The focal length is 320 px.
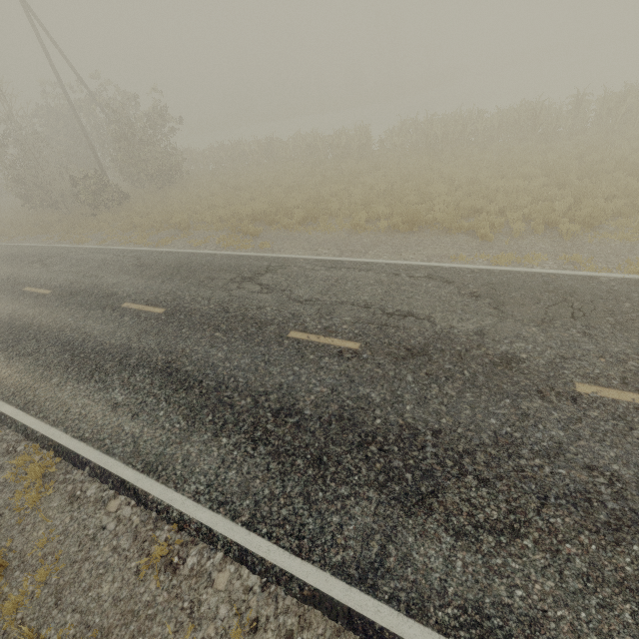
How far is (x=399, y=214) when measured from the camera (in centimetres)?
1133

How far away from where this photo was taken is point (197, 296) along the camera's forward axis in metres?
9.20

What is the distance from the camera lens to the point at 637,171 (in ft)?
34.0

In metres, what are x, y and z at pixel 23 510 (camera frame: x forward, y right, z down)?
(5.17, -4.79, 3.09)

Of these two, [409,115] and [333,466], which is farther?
[409,115]

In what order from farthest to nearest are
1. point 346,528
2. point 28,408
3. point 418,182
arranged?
point 418,182 > point 28,408 > point 346,528

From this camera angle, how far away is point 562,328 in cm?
579

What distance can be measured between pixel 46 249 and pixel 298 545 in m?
19.2

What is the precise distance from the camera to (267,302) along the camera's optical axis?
8.28m

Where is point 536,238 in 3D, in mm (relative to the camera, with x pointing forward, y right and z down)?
(8930, 6069, -2274)

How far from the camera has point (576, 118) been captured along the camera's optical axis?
16.2 m

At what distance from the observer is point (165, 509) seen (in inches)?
183

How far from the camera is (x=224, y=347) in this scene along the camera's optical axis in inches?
279

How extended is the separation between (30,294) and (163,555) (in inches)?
464

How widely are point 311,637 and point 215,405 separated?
3.56 meters

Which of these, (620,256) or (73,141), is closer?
(620,256)

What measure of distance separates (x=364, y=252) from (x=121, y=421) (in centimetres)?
772

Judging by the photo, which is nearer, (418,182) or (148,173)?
(418,182)

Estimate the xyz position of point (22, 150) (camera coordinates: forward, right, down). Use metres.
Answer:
(19.92, -18.52, -10.55)

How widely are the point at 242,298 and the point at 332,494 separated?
5.73 metres

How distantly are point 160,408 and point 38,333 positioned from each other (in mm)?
6031

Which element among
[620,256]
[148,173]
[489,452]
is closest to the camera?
[489,452]
